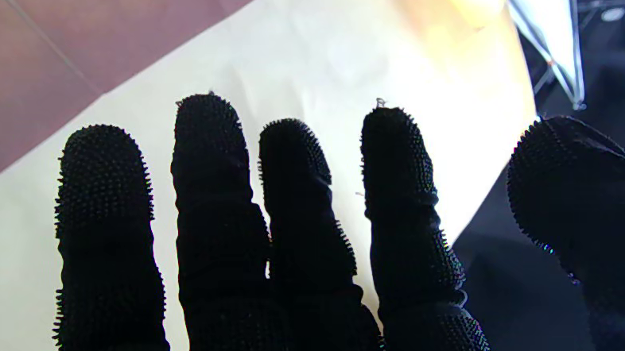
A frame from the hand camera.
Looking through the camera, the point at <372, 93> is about 101.3cm away.
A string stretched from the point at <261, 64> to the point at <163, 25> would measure 18.9cm.
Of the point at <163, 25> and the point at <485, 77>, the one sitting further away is the point at <485, 77>.
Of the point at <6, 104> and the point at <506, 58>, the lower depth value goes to the point at <6, 104>.
